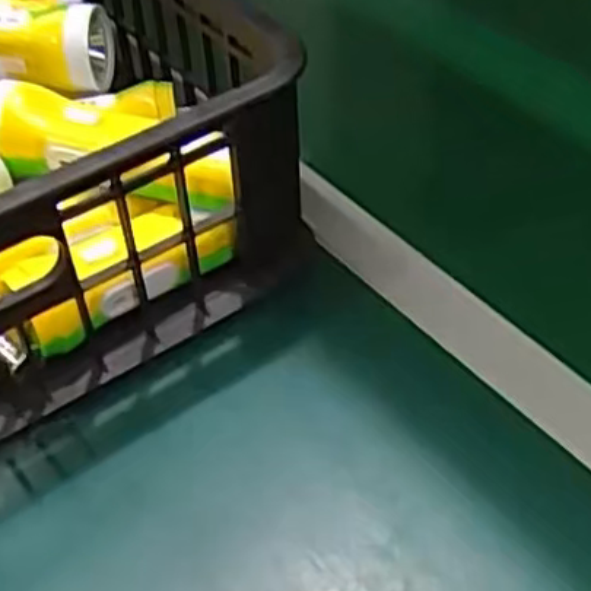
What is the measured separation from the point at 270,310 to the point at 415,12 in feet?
1.34

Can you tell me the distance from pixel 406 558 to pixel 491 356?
0.482 feet

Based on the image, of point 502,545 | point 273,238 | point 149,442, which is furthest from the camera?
point 273,238

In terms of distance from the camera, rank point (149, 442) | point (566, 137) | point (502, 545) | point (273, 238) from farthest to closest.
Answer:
1. point (566, 137)
2. point (273, 238)
3. point (149, 442)
4. point (502, 545)

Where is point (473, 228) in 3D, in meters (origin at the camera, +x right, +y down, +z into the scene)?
(0.174, -0.065, 0.901)

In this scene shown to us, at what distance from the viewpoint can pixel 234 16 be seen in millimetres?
509

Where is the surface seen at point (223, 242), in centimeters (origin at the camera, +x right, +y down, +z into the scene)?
(-3.9, -2.9, 51.6)

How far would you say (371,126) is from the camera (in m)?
0.83

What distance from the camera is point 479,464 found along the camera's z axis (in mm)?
445

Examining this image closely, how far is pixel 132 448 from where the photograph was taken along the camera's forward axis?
0.47 metres

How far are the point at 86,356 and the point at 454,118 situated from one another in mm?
440

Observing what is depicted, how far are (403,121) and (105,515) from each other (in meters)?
0.49

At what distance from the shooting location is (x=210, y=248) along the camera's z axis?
0.52 m

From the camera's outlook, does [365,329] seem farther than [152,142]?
Yes

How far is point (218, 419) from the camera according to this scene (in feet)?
1.57

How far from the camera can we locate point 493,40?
0.81m

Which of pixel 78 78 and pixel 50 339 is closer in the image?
pixel 50 339

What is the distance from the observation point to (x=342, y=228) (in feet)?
1.87

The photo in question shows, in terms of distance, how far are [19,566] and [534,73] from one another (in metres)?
0.56

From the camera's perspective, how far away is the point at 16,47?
0.59 meters

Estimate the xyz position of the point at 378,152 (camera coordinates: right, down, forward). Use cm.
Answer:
(7.7, -13.0, 85.2)

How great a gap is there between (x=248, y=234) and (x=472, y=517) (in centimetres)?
20.3

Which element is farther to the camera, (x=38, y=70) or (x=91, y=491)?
(x=38, y=70)
